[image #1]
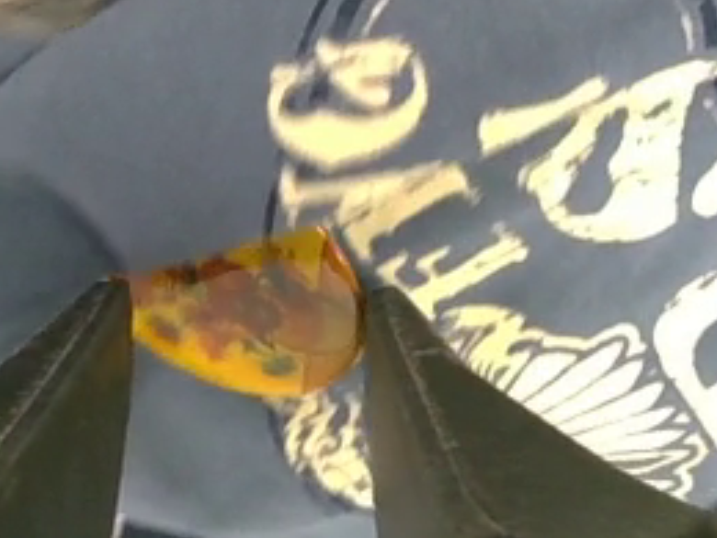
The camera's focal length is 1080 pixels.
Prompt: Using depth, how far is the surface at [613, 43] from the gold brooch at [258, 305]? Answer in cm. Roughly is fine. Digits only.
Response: 5

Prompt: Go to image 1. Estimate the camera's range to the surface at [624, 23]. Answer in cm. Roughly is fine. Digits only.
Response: 12

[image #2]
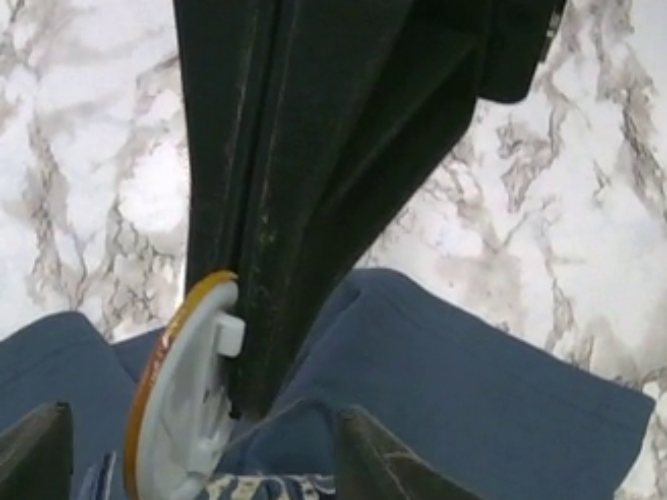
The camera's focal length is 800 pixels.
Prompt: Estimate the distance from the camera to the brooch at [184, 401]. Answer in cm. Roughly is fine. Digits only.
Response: 12

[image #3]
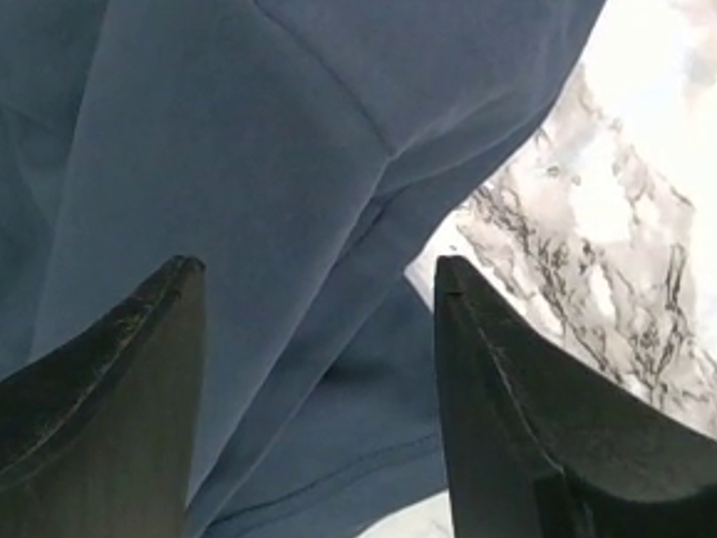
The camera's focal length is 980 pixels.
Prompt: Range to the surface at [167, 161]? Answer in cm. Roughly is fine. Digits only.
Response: 20

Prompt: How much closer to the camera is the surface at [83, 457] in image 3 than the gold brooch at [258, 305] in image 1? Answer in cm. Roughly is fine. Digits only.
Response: 5

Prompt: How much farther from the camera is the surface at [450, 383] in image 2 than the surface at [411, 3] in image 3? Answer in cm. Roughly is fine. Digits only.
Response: 26

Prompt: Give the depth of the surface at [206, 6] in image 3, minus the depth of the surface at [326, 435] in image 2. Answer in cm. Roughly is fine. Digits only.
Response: -23

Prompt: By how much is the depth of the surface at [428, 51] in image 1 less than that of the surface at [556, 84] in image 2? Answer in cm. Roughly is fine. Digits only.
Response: 46

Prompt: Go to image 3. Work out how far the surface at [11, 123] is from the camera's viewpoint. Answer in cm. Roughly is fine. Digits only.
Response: 25

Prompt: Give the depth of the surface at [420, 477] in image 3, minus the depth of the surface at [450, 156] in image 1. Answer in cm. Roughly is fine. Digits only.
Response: 17

